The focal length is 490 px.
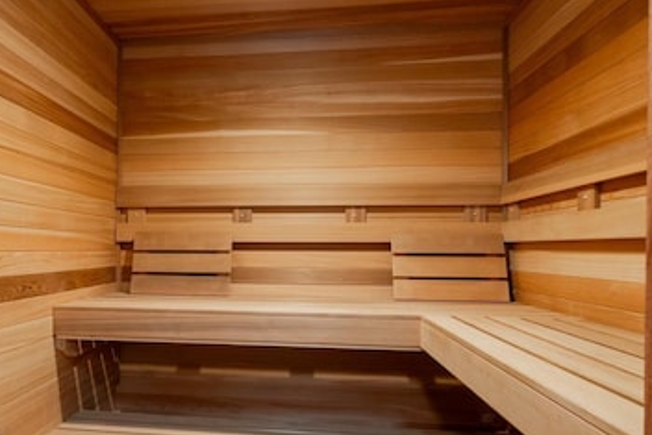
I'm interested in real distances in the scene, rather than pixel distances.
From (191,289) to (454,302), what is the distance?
4.55 feet

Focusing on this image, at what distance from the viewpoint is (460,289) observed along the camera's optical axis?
266cm

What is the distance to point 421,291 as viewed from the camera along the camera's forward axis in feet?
8.71

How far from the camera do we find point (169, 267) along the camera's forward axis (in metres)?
2.63

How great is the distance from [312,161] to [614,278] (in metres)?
1.49

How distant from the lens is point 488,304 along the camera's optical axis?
257cm

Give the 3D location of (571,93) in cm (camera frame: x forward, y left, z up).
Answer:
(233, -100, 51)

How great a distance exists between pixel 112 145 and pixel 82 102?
0.41 metres

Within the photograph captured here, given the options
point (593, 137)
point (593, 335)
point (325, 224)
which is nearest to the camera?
point (593, 335)

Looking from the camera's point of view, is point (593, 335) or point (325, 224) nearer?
point (593, 335)

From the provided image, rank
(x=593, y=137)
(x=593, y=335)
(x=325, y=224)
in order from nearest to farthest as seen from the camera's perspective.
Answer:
(x=593, y=335) → (x=593, y=137) → (x=325, y=224)

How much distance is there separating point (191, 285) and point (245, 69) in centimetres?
127

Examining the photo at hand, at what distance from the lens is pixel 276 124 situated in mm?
2793

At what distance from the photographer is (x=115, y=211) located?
2728mm

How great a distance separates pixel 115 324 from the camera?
1961 millimetres

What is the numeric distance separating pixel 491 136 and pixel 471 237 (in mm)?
579

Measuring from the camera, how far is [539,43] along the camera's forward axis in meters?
2.60

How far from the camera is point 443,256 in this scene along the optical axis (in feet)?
9.00

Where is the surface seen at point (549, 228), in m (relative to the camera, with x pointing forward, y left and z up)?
(2.33, -0.94, -0.06)

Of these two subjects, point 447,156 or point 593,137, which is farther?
point 447,156

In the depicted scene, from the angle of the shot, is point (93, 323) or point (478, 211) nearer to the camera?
point (93, 323)

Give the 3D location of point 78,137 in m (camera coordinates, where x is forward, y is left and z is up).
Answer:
(2.28, 1.24, 0.40)

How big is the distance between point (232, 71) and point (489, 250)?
1.72m
